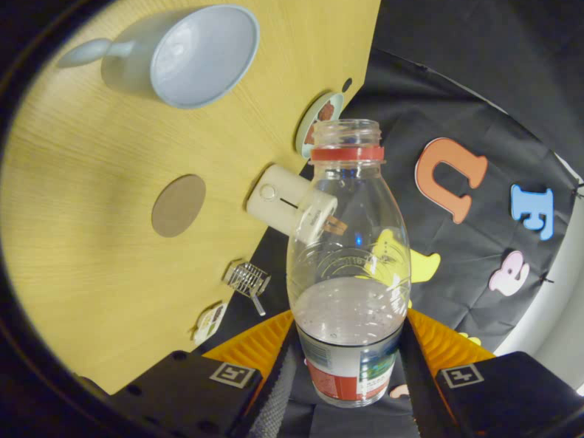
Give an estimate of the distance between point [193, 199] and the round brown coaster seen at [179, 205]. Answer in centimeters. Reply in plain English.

From point [193, 199] to the round brown coaster seen at [179, 205] it is 2.8cm.

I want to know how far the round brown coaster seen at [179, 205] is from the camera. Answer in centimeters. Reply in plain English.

The round brown coaster seen at [179, 205] sits 31.6cm from the camera.

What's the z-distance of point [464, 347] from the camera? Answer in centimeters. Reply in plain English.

Seen from the camera, point [464, 347] lies at a depth of 7.3cm.

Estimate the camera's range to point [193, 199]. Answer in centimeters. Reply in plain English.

The distance between the lens and point [193, 199] is 33.9cm.

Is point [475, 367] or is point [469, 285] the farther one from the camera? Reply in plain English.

Of point [475, 367] and point [469, 285], the more distant from the viewpoint is point [469, 285].

